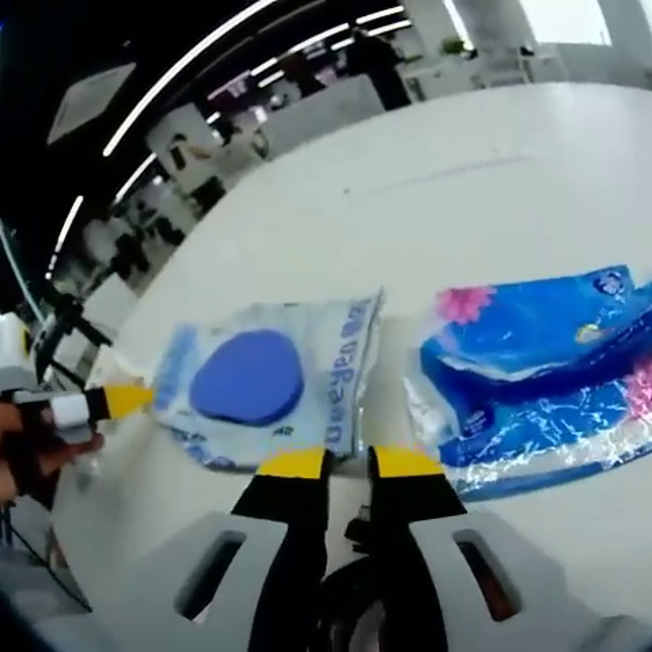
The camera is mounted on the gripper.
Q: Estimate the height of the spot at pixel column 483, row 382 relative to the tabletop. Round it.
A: Approx. 1 inch.
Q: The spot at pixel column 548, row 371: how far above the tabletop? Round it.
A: Approx. 1 inch.
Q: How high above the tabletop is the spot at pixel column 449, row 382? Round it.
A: Approx. 1 inch.
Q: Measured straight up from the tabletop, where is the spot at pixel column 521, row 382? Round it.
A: Approx. 1 inch.
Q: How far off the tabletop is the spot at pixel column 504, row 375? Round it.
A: Approx. 1 inch.
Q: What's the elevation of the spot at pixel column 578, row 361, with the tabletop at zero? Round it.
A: Approx. 1 inch.
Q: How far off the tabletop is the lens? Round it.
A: Approx. 5 inches.
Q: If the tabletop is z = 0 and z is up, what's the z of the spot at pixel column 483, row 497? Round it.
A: Approx. 0 inches.
